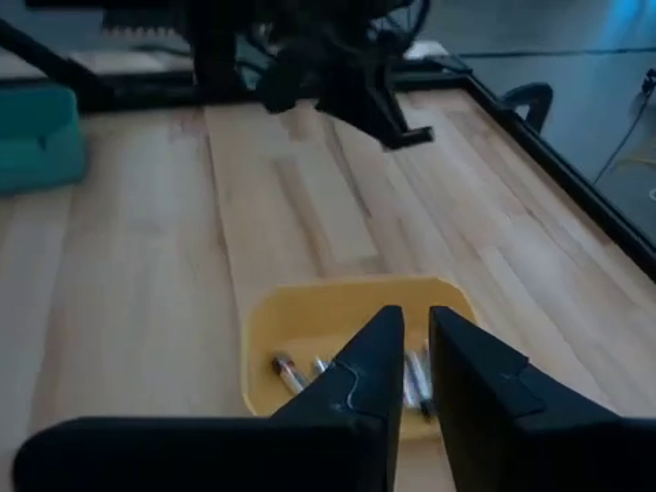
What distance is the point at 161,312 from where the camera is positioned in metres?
0.366

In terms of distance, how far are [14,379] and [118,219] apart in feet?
0.546

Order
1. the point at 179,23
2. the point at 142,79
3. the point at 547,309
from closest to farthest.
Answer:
the point at 547,309, the point at 179,23, the point at 142,79

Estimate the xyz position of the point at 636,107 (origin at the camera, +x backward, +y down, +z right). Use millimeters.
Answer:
(-2528, -848, 1881)

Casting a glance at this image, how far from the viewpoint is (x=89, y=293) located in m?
0.377

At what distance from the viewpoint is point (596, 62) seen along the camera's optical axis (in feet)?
9.809

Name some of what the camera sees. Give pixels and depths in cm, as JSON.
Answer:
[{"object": "yellow tray", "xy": [336, 321], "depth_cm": 34.7}]

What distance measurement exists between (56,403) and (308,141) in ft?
1.212

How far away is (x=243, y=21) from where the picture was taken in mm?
544

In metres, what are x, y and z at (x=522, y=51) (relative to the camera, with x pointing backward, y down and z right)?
(-3.052, -1.395, 1.396)

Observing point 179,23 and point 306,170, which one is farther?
point 179,23

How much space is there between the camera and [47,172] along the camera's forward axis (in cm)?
45.3

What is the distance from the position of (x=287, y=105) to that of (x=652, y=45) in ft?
13.774

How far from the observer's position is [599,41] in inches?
128.45

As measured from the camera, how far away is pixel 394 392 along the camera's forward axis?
0.068 meters

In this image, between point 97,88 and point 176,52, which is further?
point 176,52

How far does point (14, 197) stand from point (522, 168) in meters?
0.551

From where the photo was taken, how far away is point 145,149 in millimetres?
522
